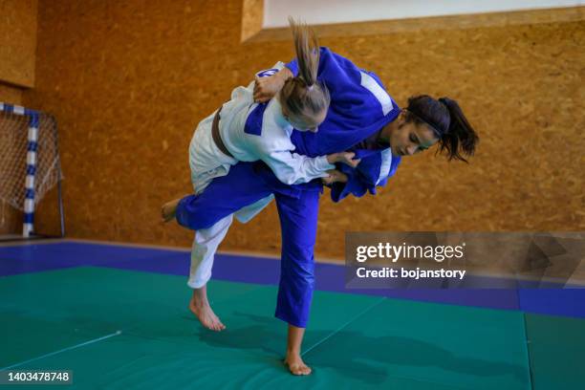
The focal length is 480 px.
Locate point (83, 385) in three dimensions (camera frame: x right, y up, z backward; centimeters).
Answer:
(-65, -59, -150)

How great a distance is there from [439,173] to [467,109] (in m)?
0.67

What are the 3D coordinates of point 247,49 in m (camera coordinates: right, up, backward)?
(-0.52, 1.65, -5.46)

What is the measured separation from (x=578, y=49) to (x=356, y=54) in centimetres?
205

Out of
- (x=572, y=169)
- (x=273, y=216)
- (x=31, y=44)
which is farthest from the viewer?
(x=31, y=44)

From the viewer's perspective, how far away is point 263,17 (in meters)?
5.46

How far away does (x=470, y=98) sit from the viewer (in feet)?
15.2

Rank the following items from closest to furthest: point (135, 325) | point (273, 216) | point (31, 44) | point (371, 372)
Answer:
point (371, 372), point (135, 325), point (273, 216), point (31, 44)

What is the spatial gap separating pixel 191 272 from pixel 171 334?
0.96 ft

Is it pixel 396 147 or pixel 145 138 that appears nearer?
pixel 396 147

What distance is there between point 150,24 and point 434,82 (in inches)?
138

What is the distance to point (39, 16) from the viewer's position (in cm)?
655

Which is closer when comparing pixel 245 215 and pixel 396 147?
pixel 396 147

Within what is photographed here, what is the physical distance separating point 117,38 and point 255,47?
6.45 ft

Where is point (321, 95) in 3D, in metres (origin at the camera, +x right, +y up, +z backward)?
(0.10, 0.33, -1.60)

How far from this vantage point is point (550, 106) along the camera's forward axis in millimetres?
4422

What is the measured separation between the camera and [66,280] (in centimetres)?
326

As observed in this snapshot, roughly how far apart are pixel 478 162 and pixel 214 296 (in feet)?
9.64

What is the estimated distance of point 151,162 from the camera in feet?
19.2

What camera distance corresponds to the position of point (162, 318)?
2.38 metres

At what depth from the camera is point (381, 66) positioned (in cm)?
497

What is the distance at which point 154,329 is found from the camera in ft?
7.14

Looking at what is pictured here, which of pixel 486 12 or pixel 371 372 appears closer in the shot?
pixel 371 372
